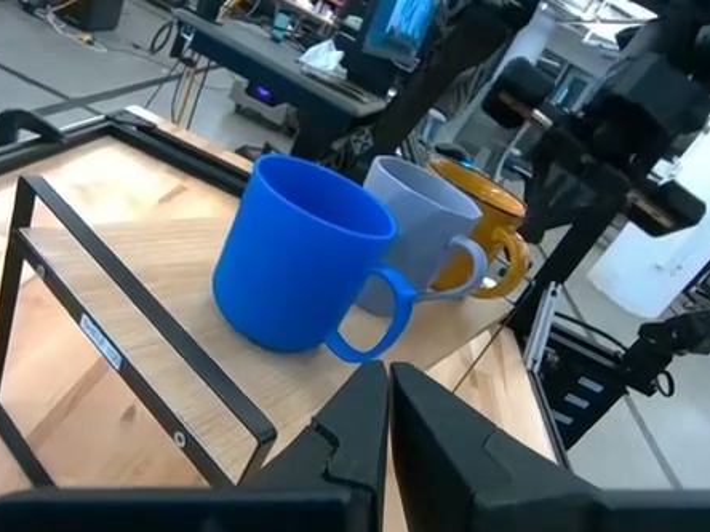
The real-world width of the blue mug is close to 4.2 in.
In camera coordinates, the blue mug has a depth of 10.1 in.
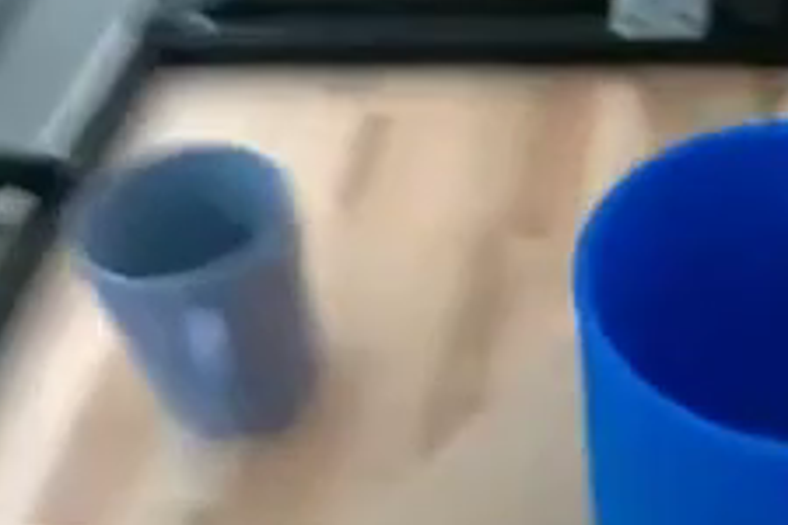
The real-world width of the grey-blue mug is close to 3.0 in.
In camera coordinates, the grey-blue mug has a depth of 18.9 in.
